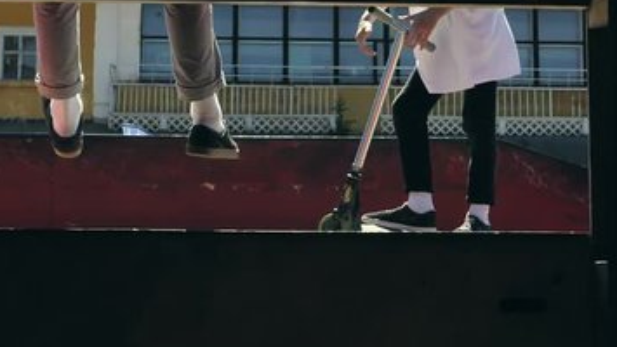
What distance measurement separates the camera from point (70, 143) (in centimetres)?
558

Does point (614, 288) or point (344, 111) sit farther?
point (344, 111)

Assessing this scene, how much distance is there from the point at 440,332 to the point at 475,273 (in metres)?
0.19

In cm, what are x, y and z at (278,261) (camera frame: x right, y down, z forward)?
(-8, 24, 305)

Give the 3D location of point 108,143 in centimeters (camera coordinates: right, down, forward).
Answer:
(-123, -19, 681)

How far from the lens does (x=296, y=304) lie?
305 centimetres

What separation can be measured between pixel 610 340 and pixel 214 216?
5288mm

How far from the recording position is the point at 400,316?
3.05m

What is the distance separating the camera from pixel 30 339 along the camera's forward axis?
3.06 meters

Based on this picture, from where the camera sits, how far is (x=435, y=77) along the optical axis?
4.94 metres

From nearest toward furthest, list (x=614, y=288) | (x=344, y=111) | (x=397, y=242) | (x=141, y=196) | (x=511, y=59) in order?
(x=614, y=288) → (x=397, y=242) → (x=511, y=59) → (x=141, y=196) → (x=344, y=111)

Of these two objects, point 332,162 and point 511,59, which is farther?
point 332,162

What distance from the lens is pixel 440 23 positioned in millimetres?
4837

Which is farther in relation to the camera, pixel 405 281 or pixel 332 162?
pixel 332 162

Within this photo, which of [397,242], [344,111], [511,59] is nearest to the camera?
[397,242]

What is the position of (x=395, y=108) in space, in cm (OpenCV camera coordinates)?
(41, -31, 522)

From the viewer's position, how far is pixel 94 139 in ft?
22.3

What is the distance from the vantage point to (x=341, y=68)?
26.5 m

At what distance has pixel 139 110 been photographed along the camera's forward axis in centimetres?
2568

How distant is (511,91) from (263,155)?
2003cm

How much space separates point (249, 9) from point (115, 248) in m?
24.3

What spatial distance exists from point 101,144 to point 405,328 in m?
4.13

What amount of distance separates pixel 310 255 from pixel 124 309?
20.9 inches
